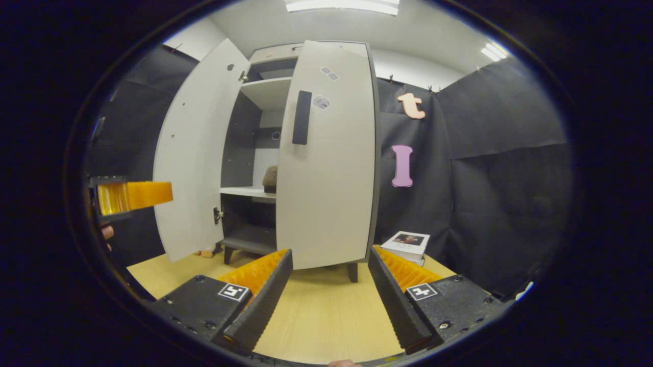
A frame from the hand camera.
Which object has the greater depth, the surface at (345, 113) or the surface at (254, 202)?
surface at (254, 202)

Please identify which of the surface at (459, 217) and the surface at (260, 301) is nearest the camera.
surface at (260, 301)

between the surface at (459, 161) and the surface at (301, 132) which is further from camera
surface at (459, 161)

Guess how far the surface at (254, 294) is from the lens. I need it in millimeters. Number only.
73

